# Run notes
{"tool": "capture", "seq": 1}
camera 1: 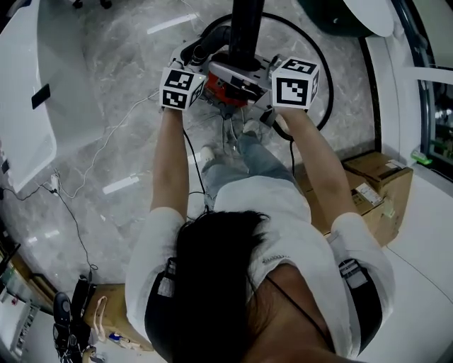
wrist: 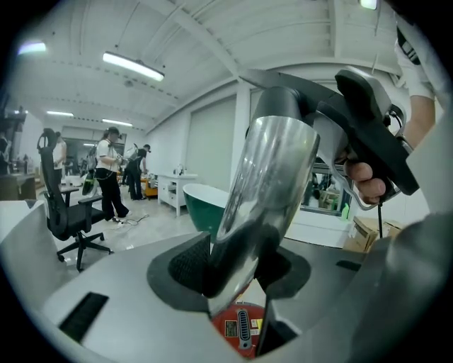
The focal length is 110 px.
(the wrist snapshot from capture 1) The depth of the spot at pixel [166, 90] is 2.06 metres.
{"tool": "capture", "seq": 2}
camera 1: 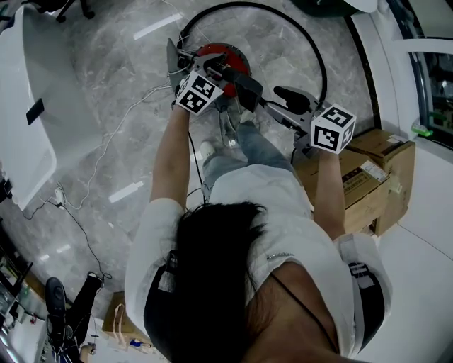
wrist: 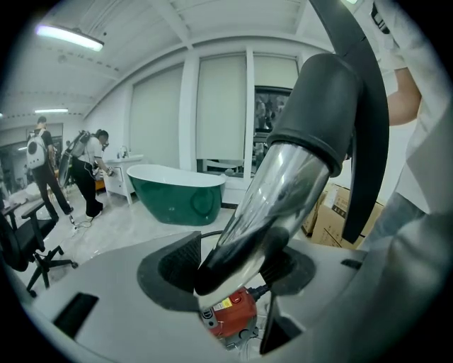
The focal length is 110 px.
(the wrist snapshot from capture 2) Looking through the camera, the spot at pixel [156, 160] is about 1.80 metres away.
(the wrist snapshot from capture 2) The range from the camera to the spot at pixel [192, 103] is 1.38 metres.
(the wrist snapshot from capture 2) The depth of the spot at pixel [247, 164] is 1.43 metres.
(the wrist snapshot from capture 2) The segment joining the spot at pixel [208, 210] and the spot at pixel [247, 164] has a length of 0.77 metres.
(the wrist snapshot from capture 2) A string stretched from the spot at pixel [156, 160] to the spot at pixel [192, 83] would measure 1.48 metres.
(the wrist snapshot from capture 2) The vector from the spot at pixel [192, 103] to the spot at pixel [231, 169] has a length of 1.38 metres.
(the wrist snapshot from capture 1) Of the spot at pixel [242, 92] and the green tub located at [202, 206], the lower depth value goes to the green tub located at [202, 206].
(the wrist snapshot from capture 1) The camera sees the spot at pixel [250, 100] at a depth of 1.75 metres.
